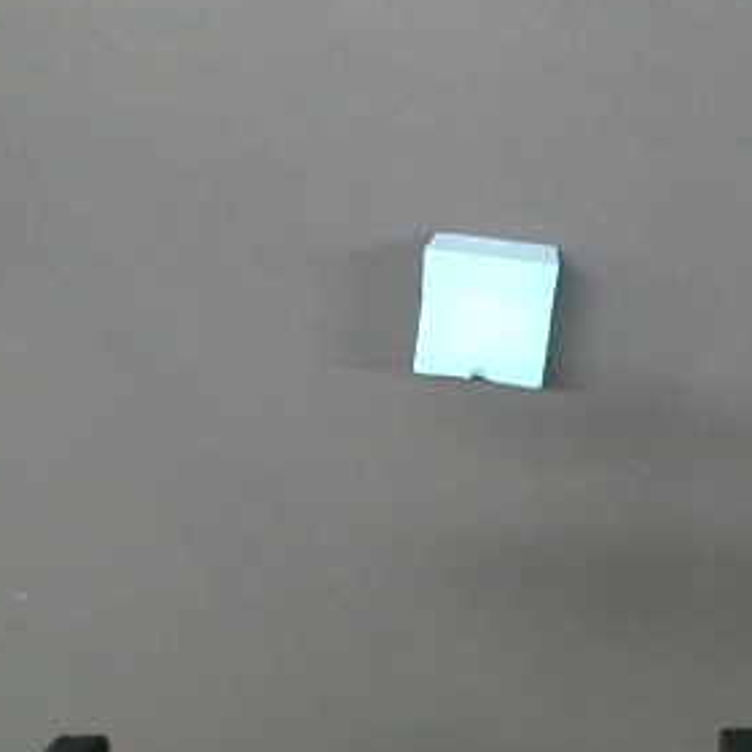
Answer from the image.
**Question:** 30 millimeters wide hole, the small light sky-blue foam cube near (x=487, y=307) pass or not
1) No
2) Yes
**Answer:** 1

